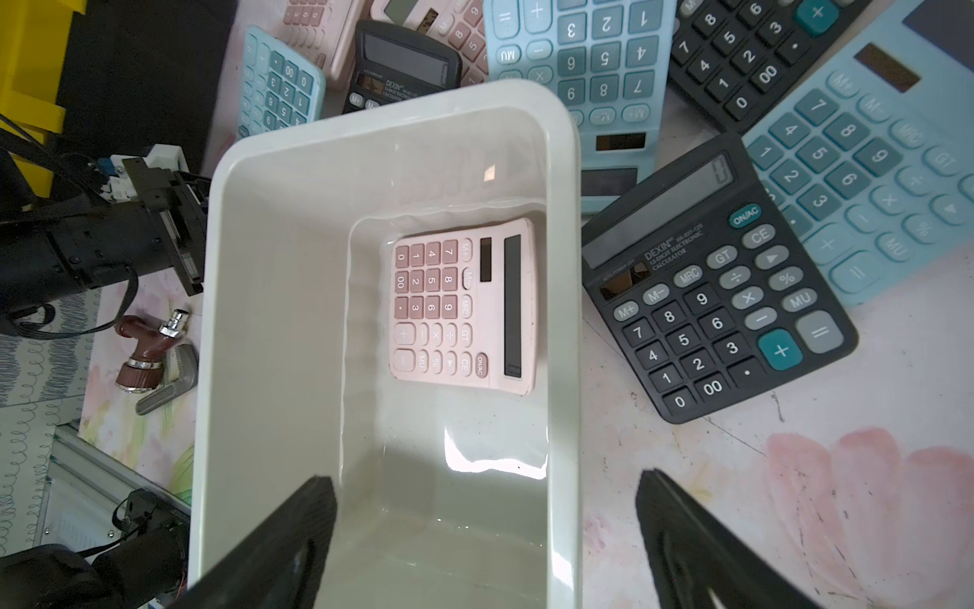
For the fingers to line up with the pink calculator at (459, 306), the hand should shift 2.1cm left.
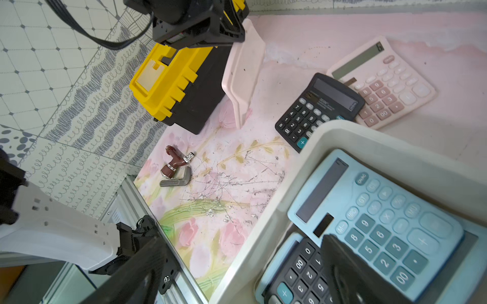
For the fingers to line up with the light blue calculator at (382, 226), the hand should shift 16.6cm right.
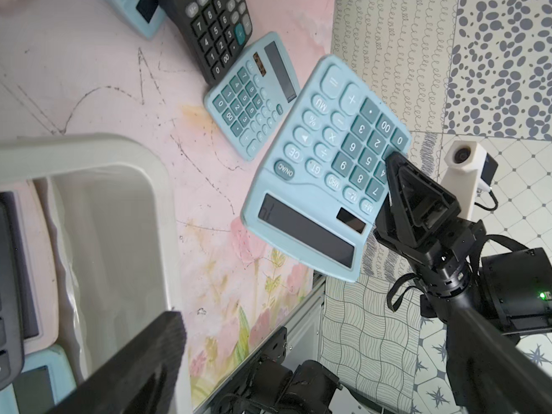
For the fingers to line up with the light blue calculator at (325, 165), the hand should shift 0.7cm right.
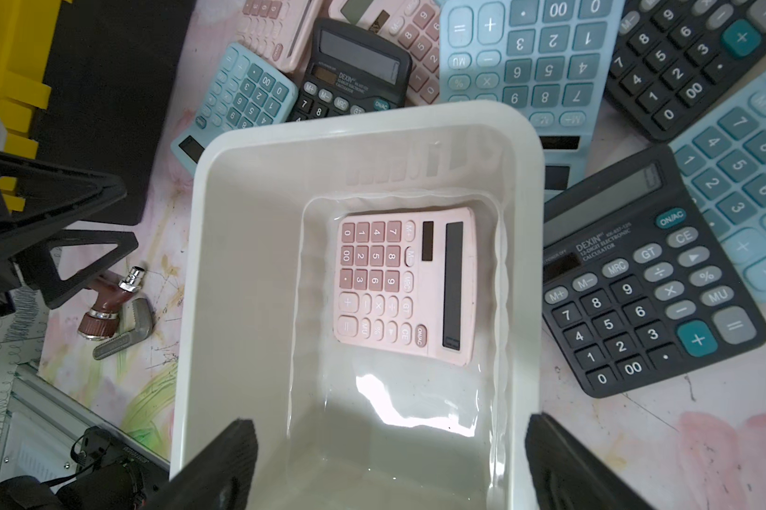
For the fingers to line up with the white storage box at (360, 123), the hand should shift 1.7cm left.
